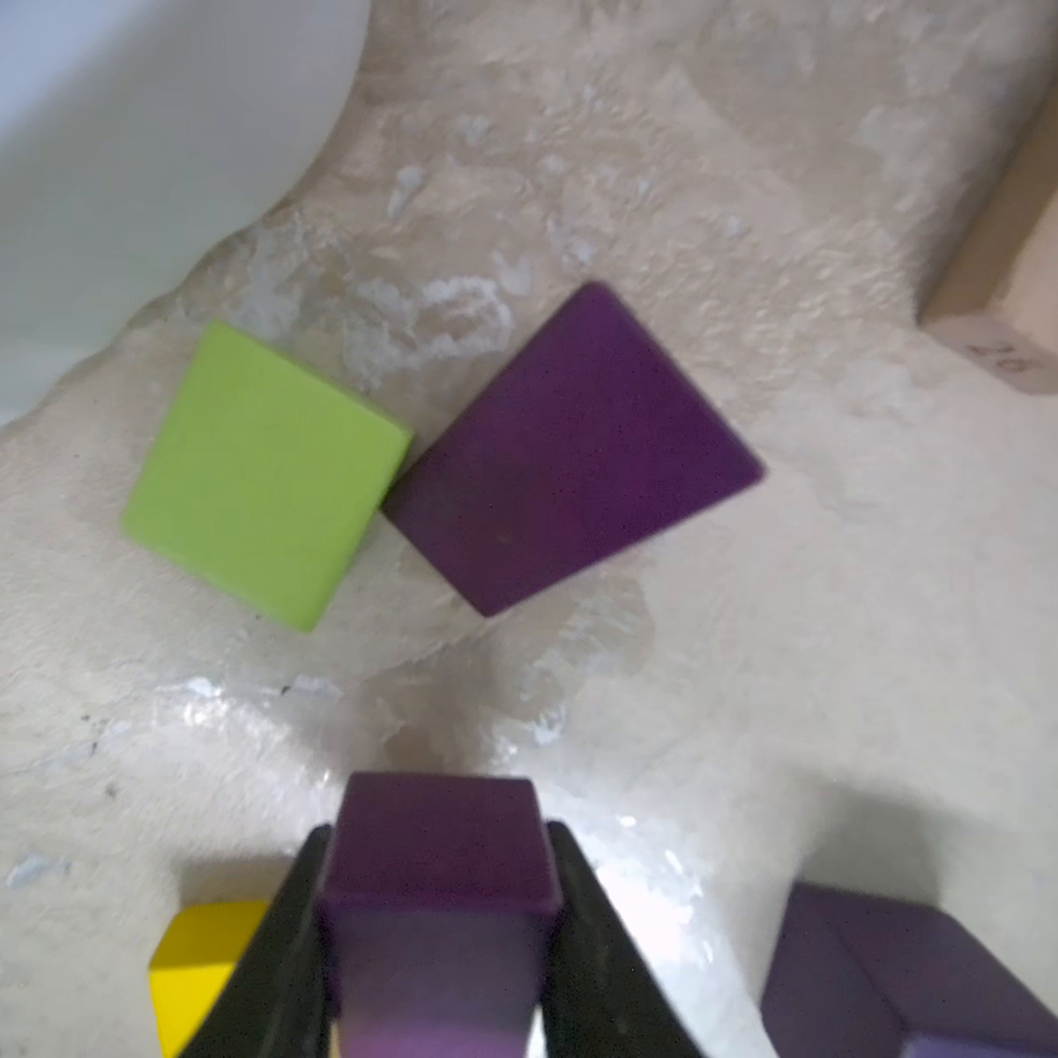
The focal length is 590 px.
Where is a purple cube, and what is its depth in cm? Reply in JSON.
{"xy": [442, 894], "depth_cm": 7.0}
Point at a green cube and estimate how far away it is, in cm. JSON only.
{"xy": [271, 465], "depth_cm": 7.7}
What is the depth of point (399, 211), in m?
0.10
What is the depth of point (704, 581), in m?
0.11
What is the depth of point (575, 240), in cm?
10.1
